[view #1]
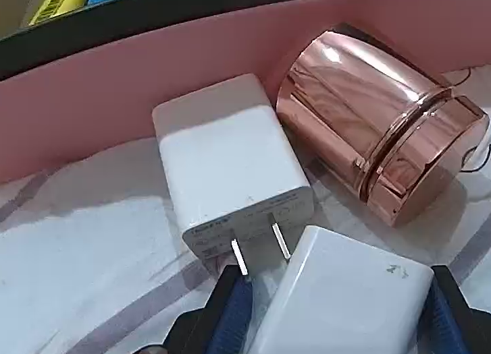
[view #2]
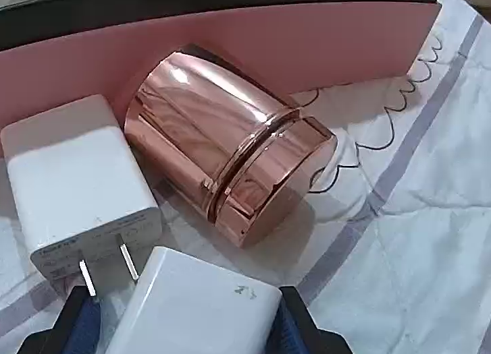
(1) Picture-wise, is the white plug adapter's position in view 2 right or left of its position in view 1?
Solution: Left.
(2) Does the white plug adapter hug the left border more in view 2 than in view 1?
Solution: Yes.
